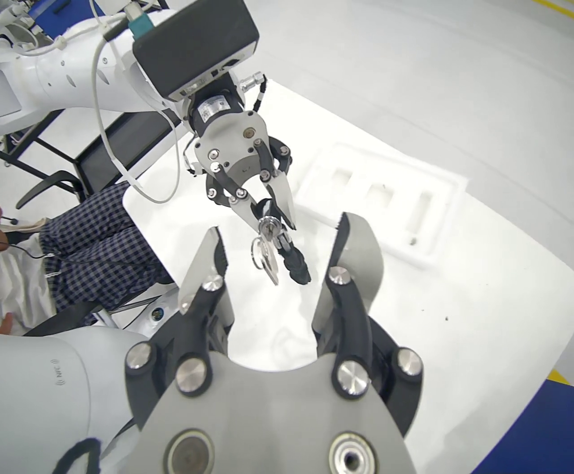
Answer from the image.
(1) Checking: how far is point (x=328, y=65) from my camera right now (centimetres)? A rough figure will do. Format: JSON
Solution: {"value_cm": 143}
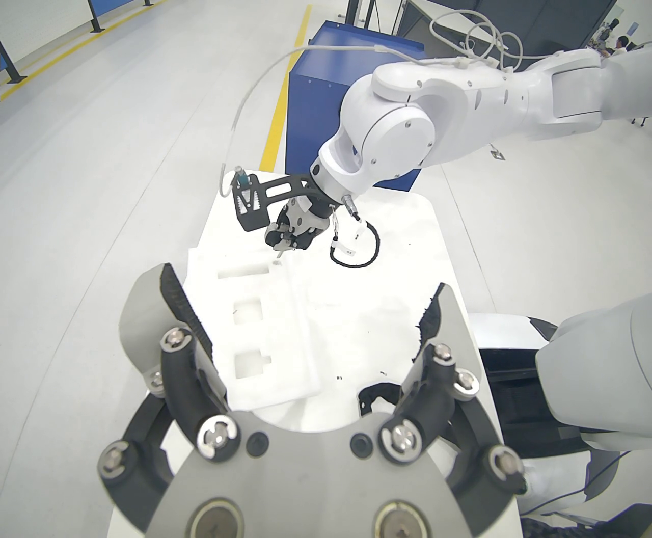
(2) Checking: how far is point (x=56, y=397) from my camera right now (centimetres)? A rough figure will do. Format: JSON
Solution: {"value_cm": 81}
